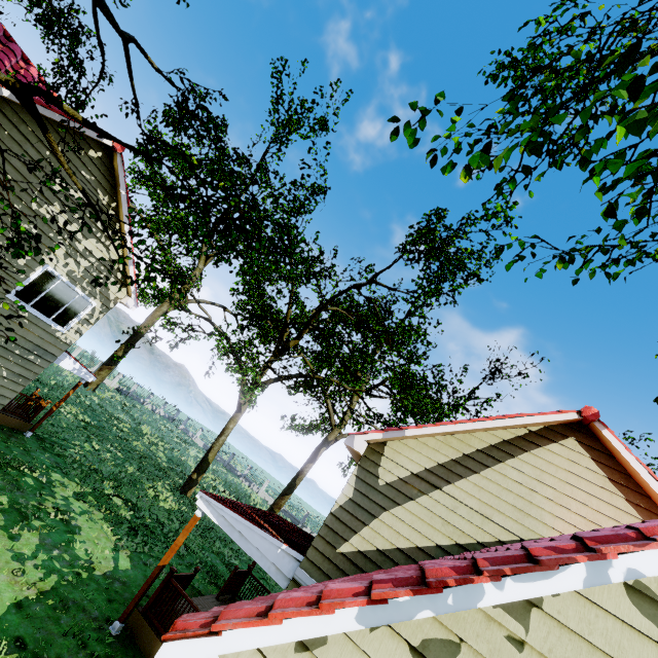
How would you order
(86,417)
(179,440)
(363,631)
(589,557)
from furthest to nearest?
1. (179,440)
2. (86,417)
3. (363,631)
4. (589,557)

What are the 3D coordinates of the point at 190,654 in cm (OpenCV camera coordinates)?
(-108, 253, 256)

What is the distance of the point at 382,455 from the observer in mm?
8109

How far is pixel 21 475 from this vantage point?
10.6 meters

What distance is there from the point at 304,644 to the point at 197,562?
1361 centimetres

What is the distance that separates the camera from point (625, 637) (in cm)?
234

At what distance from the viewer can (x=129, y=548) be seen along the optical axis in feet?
35.3

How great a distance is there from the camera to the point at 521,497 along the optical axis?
23.1 feet

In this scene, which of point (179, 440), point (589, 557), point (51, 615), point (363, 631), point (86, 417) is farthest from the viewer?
point (179, 440)

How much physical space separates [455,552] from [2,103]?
49.1 feet

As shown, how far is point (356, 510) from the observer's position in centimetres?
756

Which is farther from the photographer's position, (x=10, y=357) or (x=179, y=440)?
(x=179, y=440)

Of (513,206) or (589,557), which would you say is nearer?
(589,557)

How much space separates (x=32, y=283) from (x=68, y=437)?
9917 millimetres

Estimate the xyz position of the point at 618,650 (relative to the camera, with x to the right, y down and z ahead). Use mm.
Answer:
(2034, 2258, 2312)

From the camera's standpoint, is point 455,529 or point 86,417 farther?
point 86,417

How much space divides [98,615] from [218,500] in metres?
3.37

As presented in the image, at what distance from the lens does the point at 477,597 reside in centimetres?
240

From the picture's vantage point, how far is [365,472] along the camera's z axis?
7984 mm

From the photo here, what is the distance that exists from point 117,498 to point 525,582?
53.3 feet

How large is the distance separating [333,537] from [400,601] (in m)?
5.55

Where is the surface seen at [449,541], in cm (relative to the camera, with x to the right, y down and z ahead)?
(253, 444, 688)

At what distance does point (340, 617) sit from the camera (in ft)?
8.20
